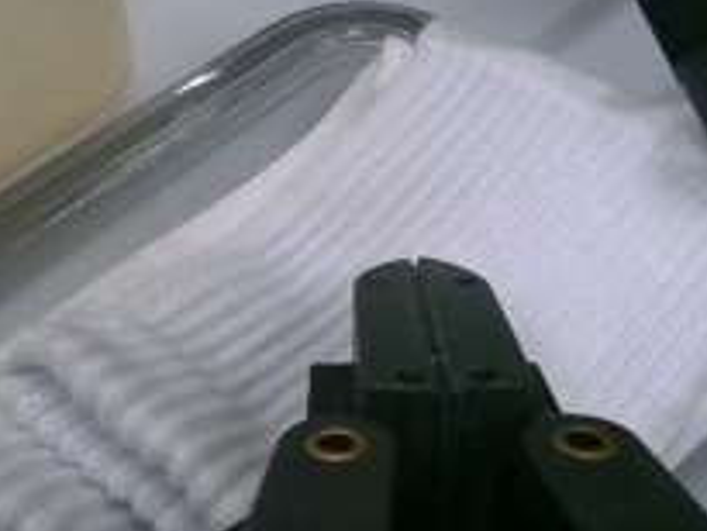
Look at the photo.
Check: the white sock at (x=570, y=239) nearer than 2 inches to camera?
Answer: no
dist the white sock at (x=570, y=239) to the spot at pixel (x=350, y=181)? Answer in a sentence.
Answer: That's roughly 1.4 inches.
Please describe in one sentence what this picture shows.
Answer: A closed black gripper is positioned over a piece of white ribbed fabric, which appears to be a sock, lying on a clear glass dish or tray, with part of a cream-coloured object visible in the upper left corner.
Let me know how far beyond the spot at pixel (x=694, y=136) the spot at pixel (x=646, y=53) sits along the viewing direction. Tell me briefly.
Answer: 2.1 inches more distance.
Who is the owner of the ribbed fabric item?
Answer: The photo cannot tell.
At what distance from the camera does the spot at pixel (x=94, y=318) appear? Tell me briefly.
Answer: 4.0 inches or so.
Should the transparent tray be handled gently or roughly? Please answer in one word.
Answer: Gently.
